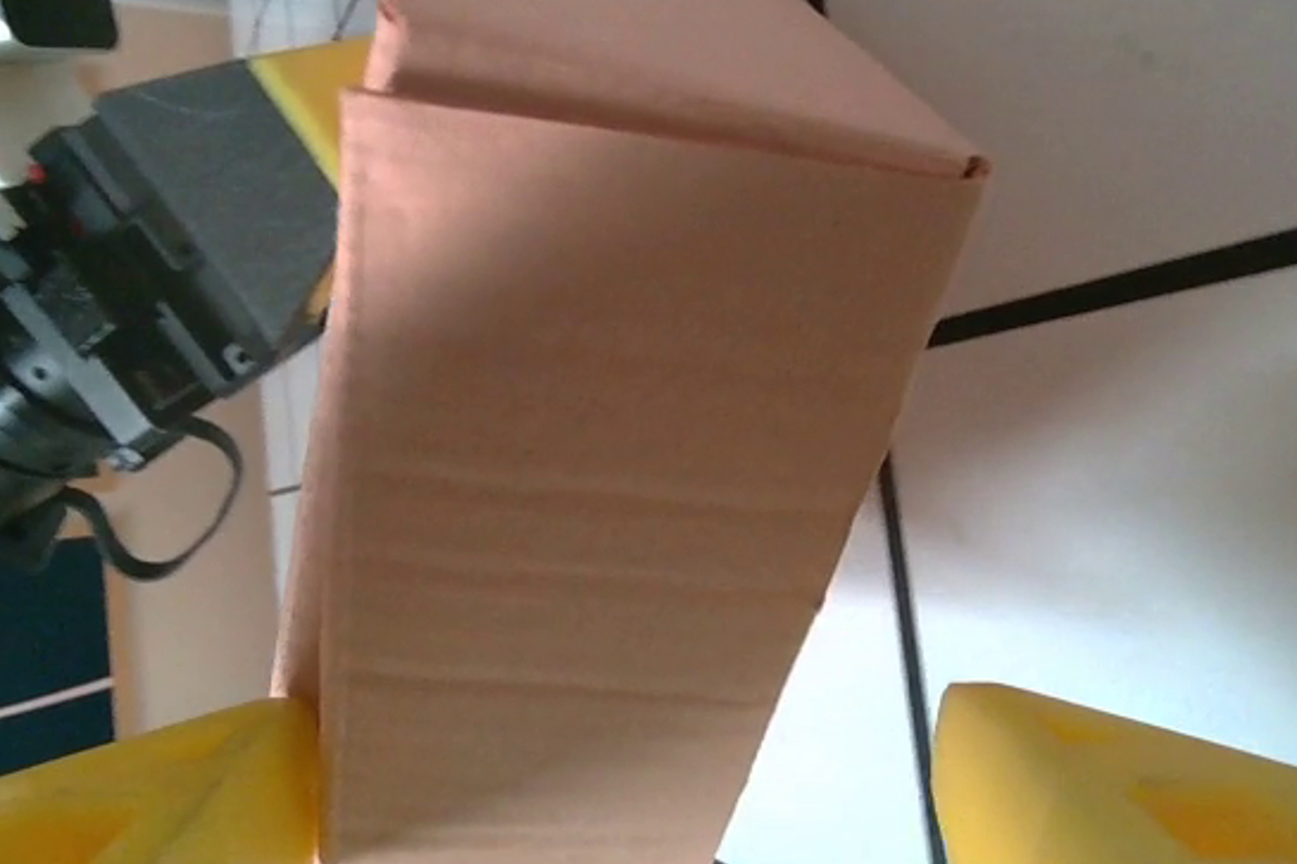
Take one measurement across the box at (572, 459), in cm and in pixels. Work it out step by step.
Physical size: about 4.4 cm
Opposite edges: (325, 366), (837, 559)
Apparent size = sqrt((837 - 325)^2 + (559 - 366)^2) = 547 px
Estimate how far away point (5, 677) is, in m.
0.654
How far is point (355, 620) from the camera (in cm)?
7.7
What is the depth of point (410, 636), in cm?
7.9
